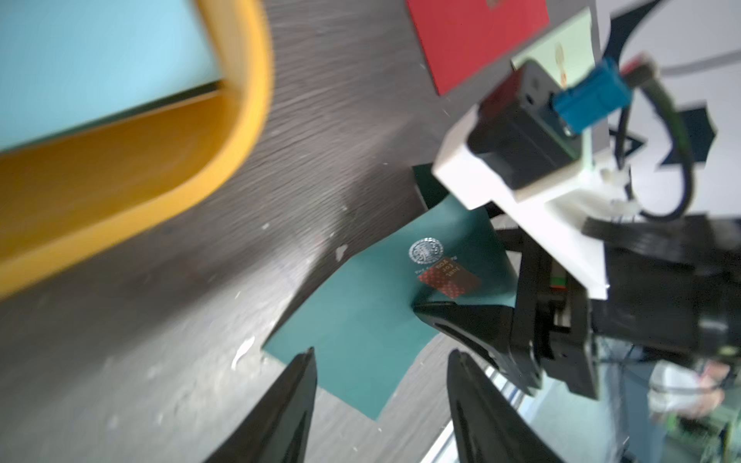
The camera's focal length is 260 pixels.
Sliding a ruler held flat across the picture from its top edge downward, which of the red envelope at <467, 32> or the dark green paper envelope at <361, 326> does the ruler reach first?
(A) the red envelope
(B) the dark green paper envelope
(A)
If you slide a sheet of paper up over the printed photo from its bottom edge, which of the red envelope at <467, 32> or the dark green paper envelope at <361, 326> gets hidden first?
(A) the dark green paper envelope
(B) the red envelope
(A)
